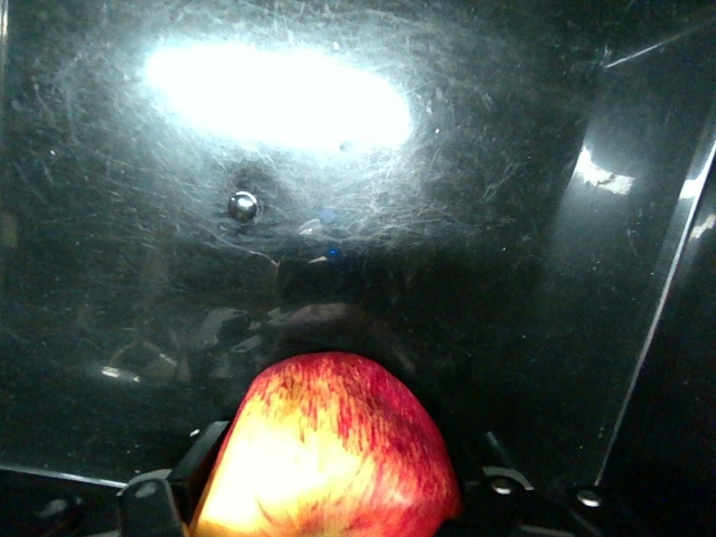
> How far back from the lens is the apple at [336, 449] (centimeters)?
9.8
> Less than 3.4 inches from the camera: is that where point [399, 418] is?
nope
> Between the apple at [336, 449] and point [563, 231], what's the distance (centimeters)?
10.5
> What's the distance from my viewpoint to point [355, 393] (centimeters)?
11.6
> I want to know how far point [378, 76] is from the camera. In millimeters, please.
135
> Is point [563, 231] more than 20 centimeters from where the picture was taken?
nope
